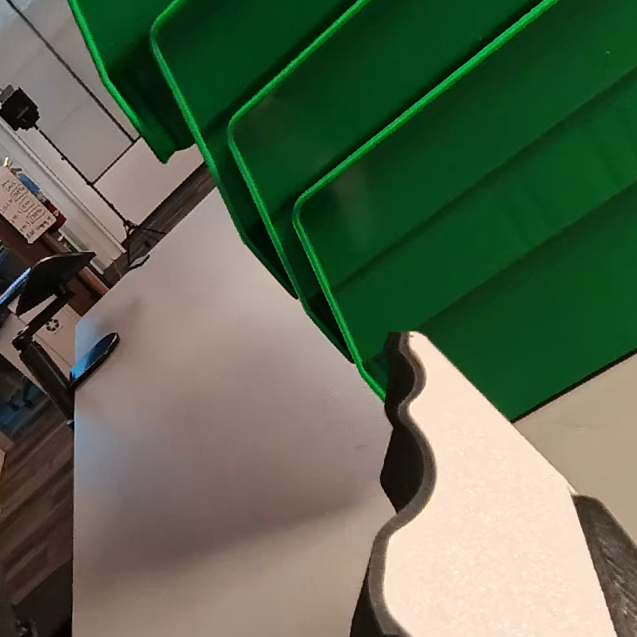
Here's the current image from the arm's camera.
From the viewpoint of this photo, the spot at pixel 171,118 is 15.6 cm away.
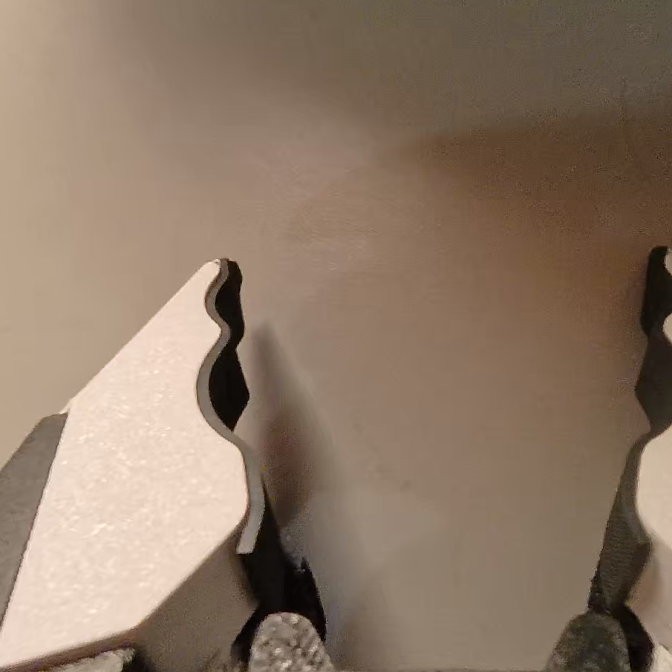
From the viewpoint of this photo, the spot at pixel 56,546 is 7.6 cm away.
